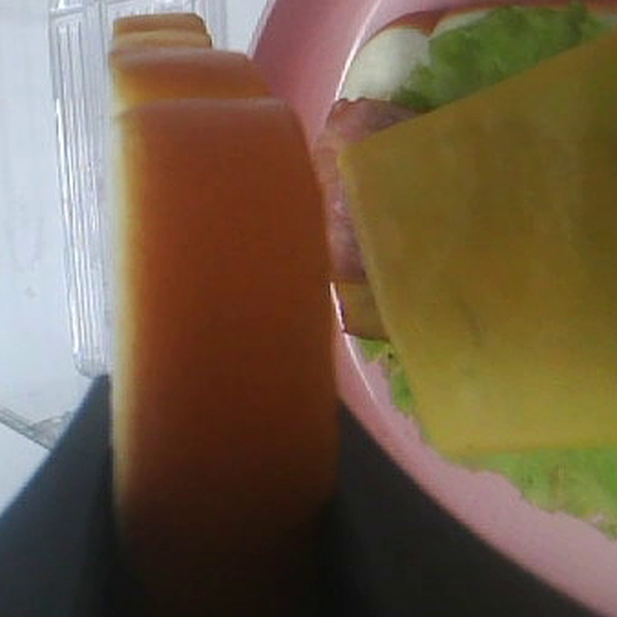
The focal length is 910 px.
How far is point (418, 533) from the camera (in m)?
0.08
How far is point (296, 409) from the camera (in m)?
0.08
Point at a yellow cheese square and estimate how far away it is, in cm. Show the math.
Pixel: (546, 267)
Edge pixels: (489, 88), (605, 443)
Size in the image = √((605 - 489)² + (443 - 88)²) = 373 px
Actual size ≈ 8.0 cm
Distance = focal length × actual size / size in the image = 910 × 8.0 / 373 = 19.5 cm
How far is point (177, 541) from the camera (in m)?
0.07
